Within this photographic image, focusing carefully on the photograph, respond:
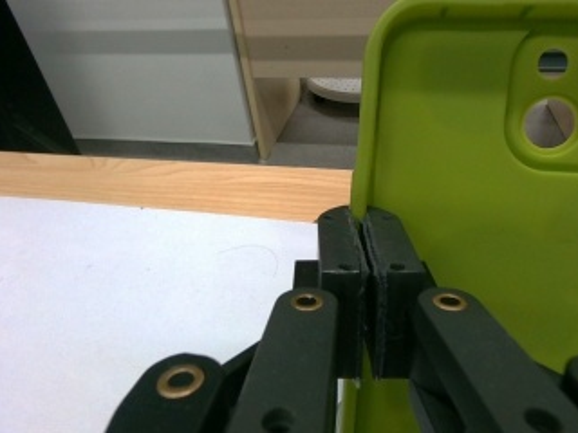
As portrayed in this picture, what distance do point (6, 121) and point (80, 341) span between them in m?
1.405

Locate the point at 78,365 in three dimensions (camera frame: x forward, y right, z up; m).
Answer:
(0.205, -0.105, -0.075)

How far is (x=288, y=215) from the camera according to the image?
0.312m

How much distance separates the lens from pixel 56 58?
1.473 m

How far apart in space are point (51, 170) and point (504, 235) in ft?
1.420

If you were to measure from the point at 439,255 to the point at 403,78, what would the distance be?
1.94 inches

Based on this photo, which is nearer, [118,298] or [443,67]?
[443,67]

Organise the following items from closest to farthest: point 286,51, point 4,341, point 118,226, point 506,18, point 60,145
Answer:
point 506,18 < point 4,341 < point 118,226 < point 286,51 < point 60,145

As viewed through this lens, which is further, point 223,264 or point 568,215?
point 223,264

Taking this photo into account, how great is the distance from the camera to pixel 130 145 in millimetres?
1637

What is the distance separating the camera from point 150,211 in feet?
0.984

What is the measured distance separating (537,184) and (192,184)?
0.304 m

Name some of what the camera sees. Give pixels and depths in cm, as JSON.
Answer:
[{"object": "green phone case", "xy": [503, 206], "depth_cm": 9.9}]

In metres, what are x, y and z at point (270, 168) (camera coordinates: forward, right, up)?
(0.366, -0.017, 0.044)

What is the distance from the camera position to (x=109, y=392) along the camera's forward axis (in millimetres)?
192

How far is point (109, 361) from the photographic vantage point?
0.671 feet

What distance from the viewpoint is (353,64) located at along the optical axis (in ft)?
3.973

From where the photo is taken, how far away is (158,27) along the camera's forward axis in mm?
1288
